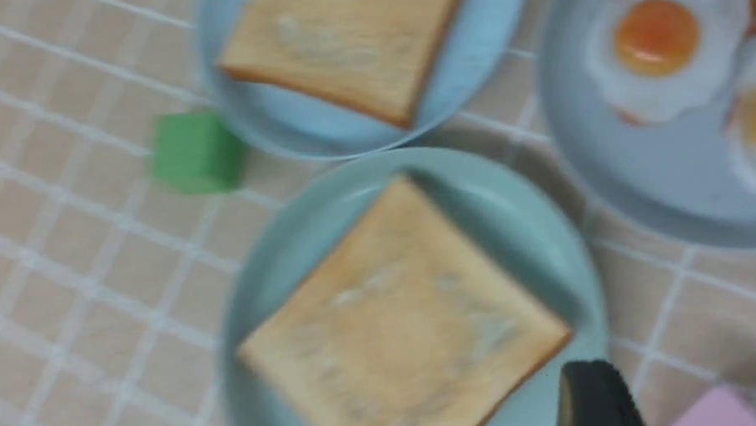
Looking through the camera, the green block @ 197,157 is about 39 cm away.
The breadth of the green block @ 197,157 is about 5 cm.
